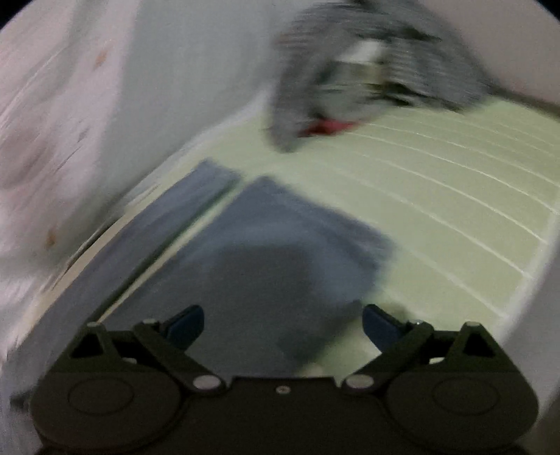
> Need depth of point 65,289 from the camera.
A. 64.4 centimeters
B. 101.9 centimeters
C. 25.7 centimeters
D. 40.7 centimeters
D
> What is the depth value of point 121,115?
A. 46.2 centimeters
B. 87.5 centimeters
A
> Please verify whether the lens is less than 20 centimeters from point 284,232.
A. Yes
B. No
B
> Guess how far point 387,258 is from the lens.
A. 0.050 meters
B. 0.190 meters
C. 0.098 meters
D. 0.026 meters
B
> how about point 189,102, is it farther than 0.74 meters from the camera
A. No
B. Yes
A
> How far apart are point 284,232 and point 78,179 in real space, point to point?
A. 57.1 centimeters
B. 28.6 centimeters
A
